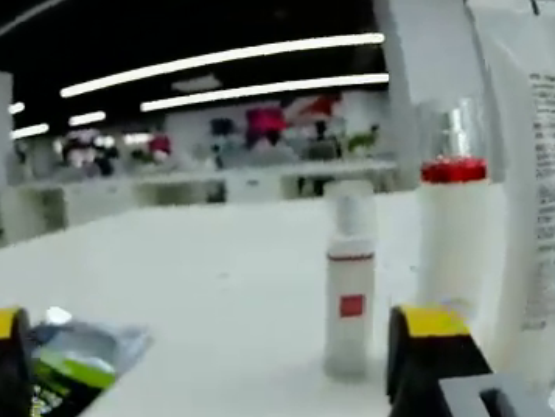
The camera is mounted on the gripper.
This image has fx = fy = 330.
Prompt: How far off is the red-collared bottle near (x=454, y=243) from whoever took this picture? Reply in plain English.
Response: The red-collared bottle near (x=454, y=243) is at a depth of 161 mm.

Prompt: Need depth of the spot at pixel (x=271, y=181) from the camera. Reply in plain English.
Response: The range from the camera to the spot at pixel (x=271, y=181) is 2264 mm.

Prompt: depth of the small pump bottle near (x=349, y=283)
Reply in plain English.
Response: From the lens, the small pump bottle near (x=349, y=283) is about 179 mm away.

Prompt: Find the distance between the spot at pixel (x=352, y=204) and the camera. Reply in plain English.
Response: By my estimate, the spot at pixel (x=352, y=204) is 179 mm from the camera.

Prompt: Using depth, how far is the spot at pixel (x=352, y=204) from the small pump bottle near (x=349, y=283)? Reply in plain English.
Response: The distance from the spot at pixel (x=352, y=204) to the small pump bottle near (x=349, y=283) is 44 mm.

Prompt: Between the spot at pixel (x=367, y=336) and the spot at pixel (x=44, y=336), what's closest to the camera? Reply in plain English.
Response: Of the spot at pixel (x=367, y=336) and the spot at pixel (x=44, y=336), nearest the camera position is the spot at pixel (x=367, y=336).

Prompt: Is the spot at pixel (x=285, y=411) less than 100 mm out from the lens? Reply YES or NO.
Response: NO

